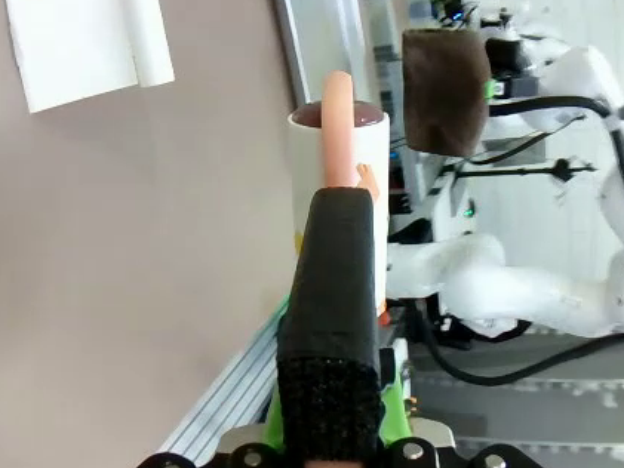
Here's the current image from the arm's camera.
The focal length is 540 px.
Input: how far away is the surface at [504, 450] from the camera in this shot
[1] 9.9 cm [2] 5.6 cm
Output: [1]
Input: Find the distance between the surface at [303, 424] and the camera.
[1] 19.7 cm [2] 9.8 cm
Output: [2]
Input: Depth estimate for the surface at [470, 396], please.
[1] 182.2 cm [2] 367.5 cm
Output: [2]
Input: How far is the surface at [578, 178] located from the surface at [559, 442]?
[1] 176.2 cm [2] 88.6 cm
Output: [1]
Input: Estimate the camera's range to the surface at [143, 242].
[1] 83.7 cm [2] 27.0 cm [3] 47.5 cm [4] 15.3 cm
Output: [3]
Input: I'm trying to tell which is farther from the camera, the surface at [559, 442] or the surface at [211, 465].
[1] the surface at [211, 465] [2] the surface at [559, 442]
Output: [2]
